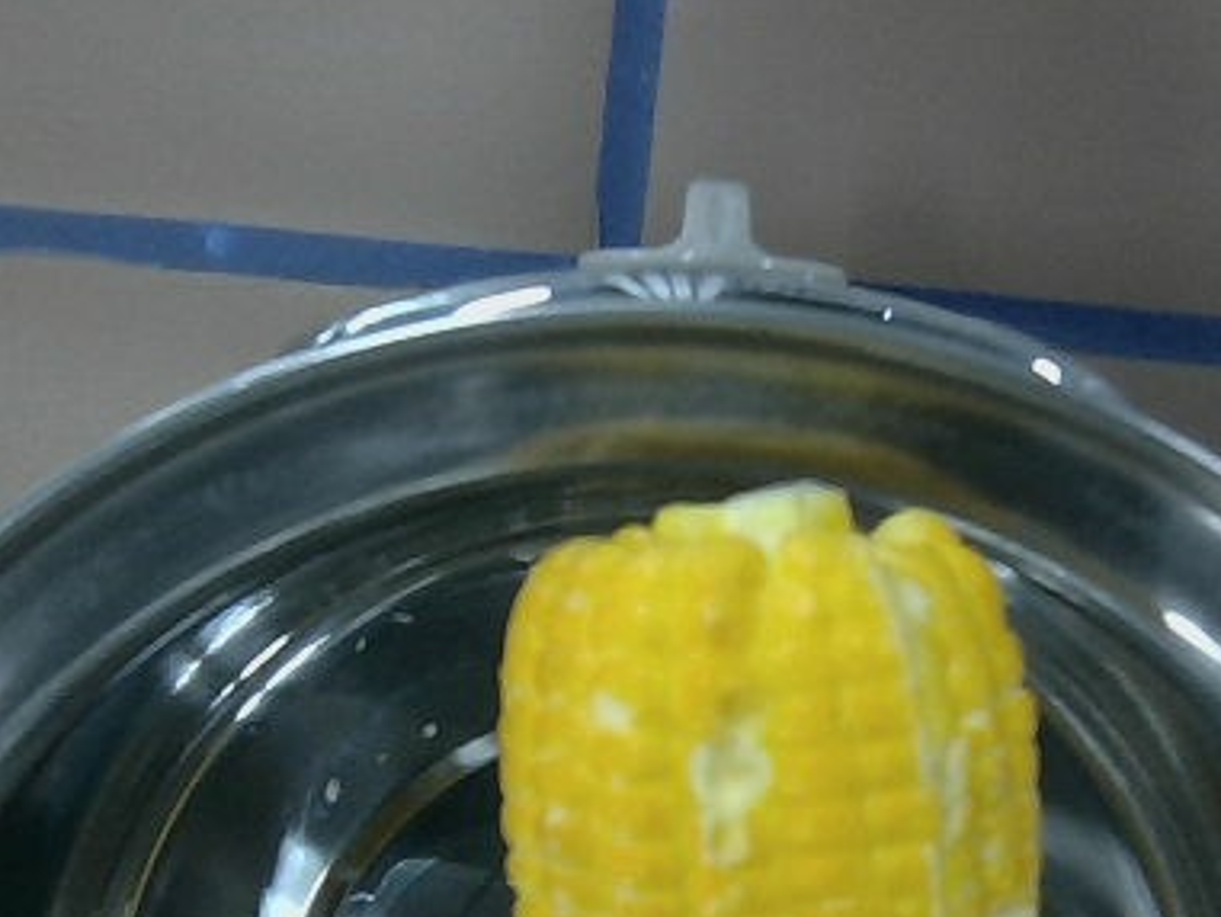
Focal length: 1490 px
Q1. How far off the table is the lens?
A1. about 11.6 in

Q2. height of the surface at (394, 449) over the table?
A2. about 5.1 in

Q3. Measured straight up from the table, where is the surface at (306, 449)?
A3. about 5.2 in

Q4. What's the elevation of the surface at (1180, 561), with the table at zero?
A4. about 5.1 in

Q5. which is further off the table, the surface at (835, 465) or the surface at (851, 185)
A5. the surface at (835, 465)

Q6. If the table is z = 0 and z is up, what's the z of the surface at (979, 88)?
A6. about 0.0 in

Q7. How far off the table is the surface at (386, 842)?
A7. about 1.8 in

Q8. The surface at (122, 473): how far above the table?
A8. about 5.4 in

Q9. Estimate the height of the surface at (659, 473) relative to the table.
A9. about 5.0 in

